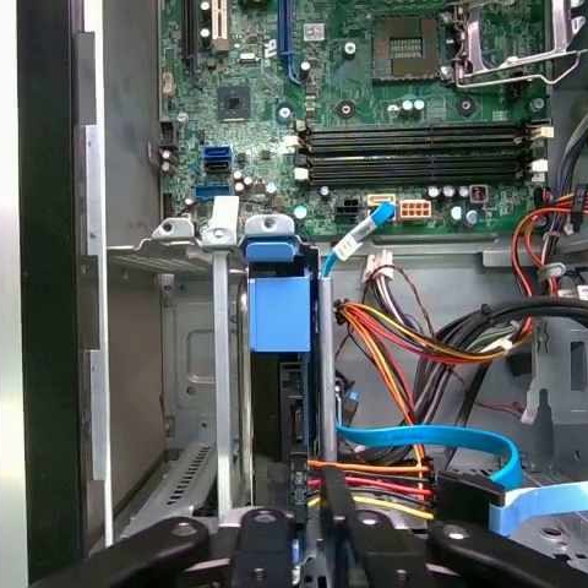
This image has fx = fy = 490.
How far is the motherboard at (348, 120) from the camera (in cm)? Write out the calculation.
Real size ~ 23.9 cm
Endpoints: (162, 120), (545, 120)
Apparent size = 545 - 162 = 383 px
Depth = focal length * real size / apparent size = 490 * 23.9 / 383 = 30.6 cm
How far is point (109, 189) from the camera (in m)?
0.239
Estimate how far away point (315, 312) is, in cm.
18.1
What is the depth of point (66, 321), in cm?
16.0
